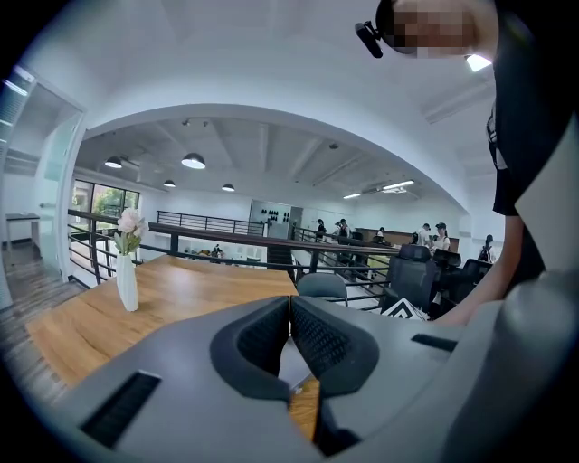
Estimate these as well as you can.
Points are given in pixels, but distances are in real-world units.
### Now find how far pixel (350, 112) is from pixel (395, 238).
~5.76 meters.

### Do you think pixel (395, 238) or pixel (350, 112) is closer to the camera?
Pixel (350, 112).

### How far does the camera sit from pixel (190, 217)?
~6.71 meters.

